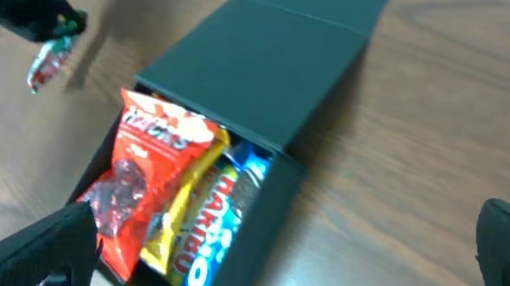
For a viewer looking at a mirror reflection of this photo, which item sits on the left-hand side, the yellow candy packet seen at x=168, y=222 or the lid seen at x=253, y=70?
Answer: the lid
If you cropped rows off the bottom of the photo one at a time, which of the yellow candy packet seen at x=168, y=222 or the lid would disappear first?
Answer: the yellow candy packet
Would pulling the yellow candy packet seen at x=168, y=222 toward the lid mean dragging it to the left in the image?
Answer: no
